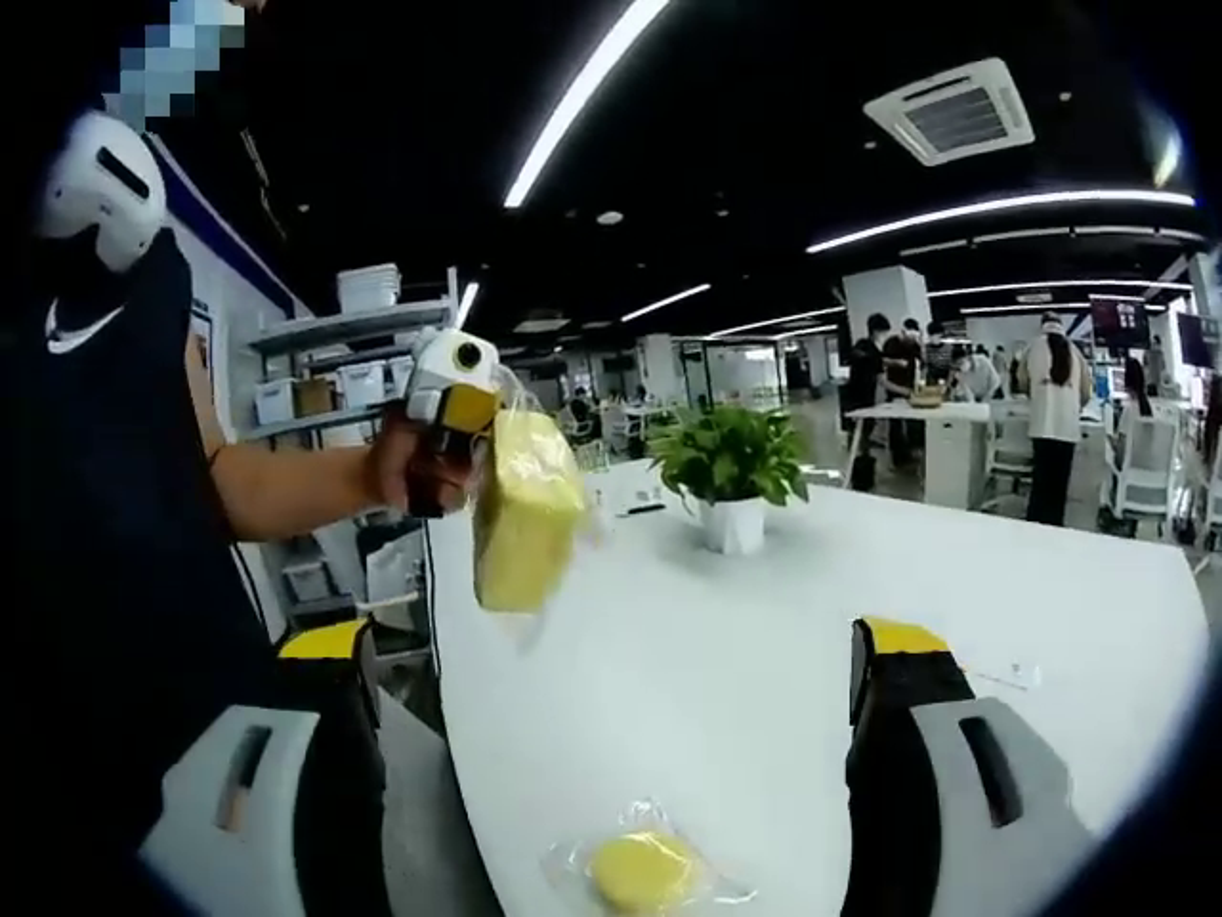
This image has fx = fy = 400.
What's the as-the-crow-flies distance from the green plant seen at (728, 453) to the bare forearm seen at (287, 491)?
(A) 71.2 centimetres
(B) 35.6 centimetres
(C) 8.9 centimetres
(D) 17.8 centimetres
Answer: (A) 71.2 centimetres
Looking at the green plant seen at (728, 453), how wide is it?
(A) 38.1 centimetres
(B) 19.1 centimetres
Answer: (B) 19.1 centimetres
